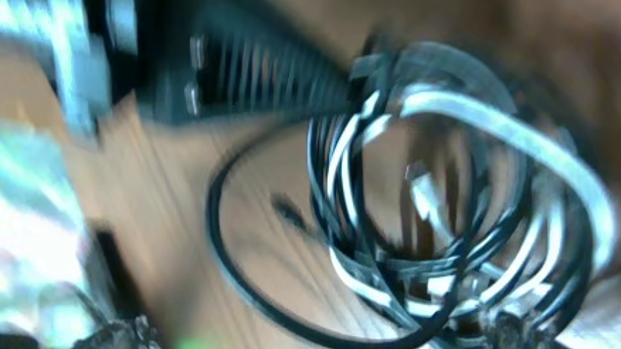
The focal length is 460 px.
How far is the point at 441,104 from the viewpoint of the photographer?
6.75 inches

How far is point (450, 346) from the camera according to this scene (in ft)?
0.666

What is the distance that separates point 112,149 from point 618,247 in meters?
0.569

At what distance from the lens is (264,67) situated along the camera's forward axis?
0.610 feet

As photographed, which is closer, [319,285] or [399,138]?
[399,138]

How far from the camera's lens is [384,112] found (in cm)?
18.6

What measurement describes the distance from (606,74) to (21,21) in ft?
0.762

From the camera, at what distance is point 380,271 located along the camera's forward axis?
206mm

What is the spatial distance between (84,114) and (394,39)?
175 millimetres

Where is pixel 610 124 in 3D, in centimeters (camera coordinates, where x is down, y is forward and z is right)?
(-2.0, 18.4, 11.8)

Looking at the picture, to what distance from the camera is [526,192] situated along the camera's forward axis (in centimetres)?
18.6

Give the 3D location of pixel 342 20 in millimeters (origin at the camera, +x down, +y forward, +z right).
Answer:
(-100, 304, 20)

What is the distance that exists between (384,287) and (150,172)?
14.39 inches

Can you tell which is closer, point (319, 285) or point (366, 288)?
point (366, 288)

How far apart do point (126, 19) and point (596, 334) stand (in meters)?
0.210

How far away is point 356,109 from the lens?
0.631 feet

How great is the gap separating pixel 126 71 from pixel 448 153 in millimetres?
155

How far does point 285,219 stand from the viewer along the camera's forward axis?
324 millimetres

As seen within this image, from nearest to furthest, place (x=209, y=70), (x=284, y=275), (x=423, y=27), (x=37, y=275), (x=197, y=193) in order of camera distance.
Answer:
(x=209, y=70), (x=423, y=27), (x=284, y=275), (x=197, y=193), (x=37, y=275)

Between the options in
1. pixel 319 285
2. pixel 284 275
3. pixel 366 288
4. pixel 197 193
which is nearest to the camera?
pixel 366 288

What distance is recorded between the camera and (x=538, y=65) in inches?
8.19

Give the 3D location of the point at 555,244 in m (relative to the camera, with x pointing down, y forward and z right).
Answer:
(0.027, 0.180, 0.095)
